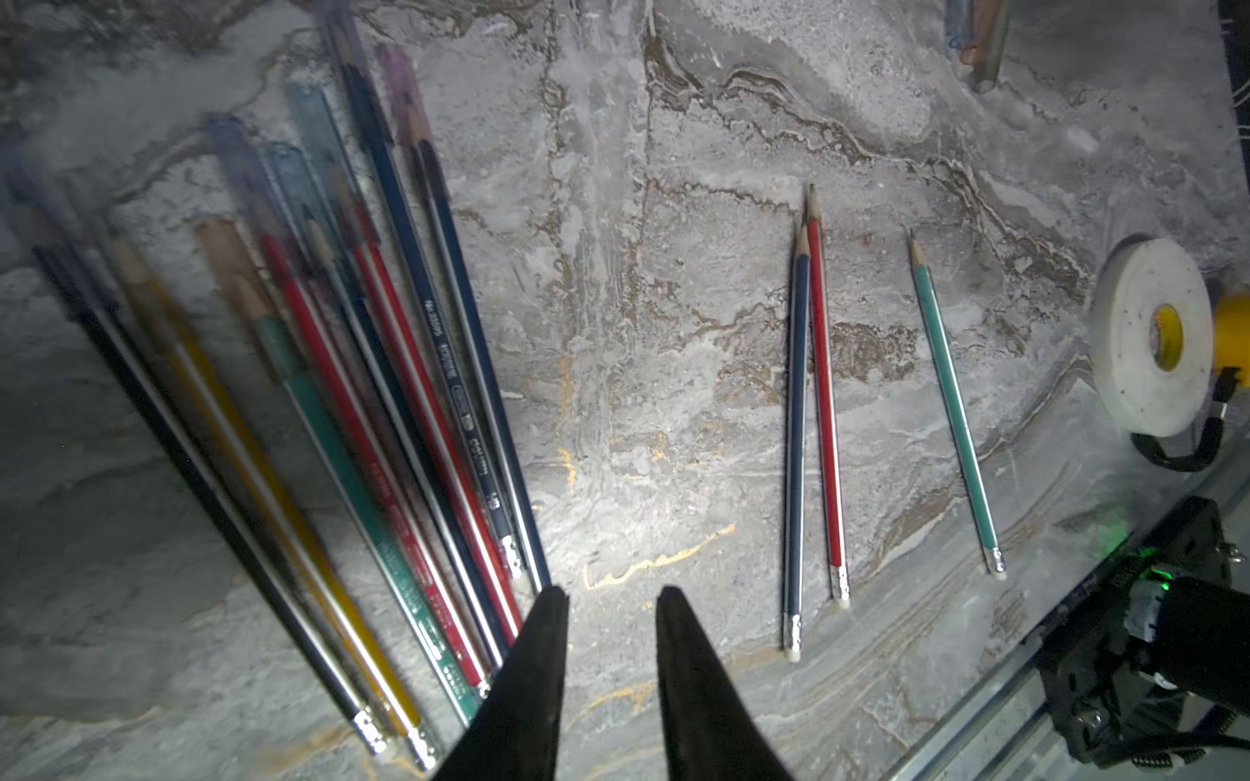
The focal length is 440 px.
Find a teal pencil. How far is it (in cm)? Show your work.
Location: (935, 329)
Endpoints: (909, 231), (998, 578)
Size in the image = √((998 − 909)² + (578 − 231)²) = 358 px
True size ≈ 18.5 cm
Depth = focal length × true size ÷ size in the image = 440 × 18.5 ÷ 358 = 22.7 cm
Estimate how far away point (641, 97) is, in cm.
17.6
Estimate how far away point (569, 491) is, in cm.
16.6
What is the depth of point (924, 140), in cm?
22.8
